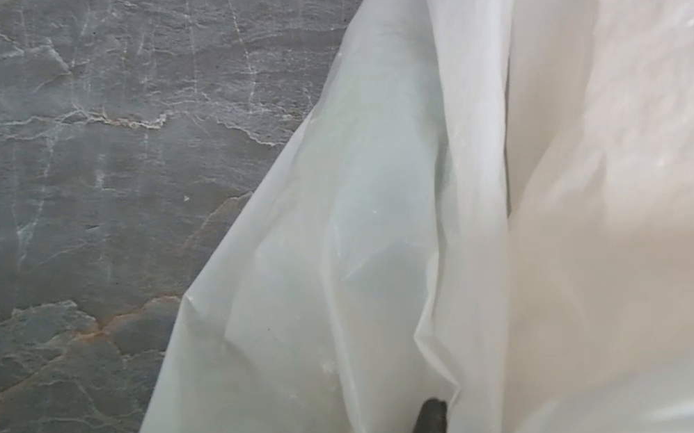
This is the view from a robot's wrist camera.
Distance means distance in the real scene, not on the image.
The segment joining the spot at (76,358) and the spot at (17,340) has a length of 1.9 cm.
The estimated depth of the spot at (17,340) from the camera is 17.5 cm.
From where the picture was taken, the spot at (76,358) is about 17.1 cm away.
The camera is separated from the spot at (85,30) by 19.5 cm.
The spot at (21,205) has a depth from the camera of 18.4 cm.
Going straight from the spot at (85,30) to the spot at (21,205) covers 6.3 cm.
Relative to the camera, the spot at (127,175) sits at a depth of 18.1 cm.
The spot at (172,276) lies at roughly 17.1 cm from the camera.
